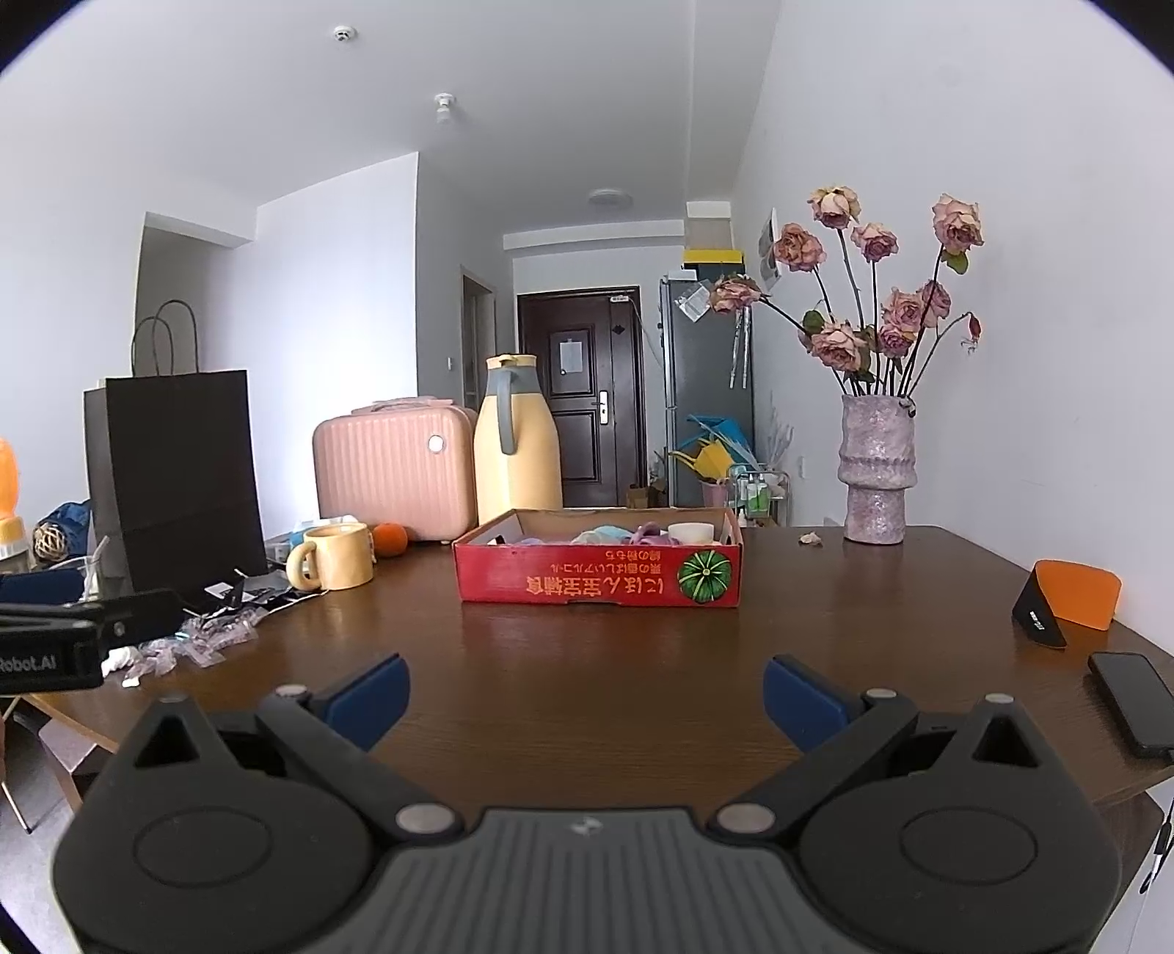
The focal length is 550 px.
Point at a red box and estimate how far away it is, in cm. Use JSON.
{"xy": [499, 571], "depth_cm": 61.7}
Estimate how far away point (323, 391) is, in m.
3.098
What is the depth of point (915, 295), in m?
0.631
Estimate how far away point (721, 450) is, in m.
2.945
